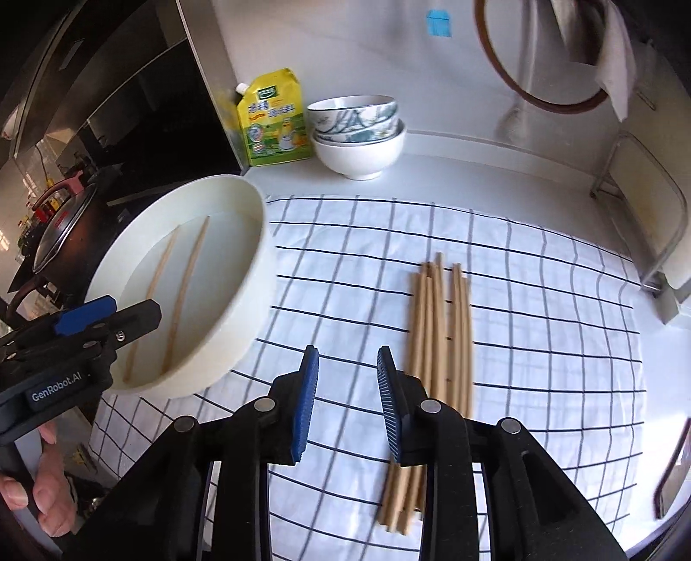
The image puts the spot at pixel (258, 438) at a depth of 63 mm.
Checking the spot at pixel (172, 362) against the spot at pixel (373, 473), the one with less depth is the spot at pixel (373, 473).
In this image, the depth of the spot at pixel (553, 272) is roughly 244 mm.
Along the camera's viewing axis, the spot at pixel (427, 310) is 242 mm out.
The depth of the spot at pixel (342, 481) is 176 mm.
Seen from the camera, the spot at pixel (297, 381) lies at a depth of 90 mm.
